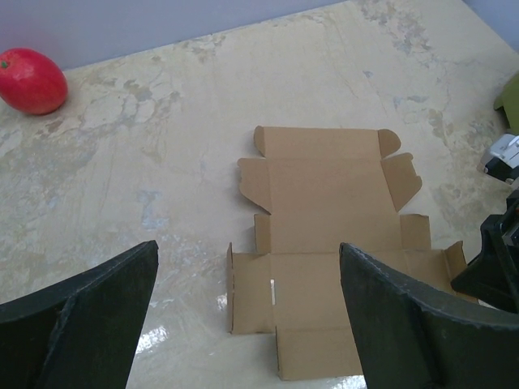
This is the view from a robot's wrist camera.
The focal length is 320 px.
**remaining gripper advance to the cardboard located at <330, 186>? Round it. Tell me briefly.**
Close to 22 centimeters.

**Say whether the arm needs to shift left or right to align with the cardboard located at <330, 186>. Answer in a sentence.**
It's right for the cardboard located at <330, 186>.

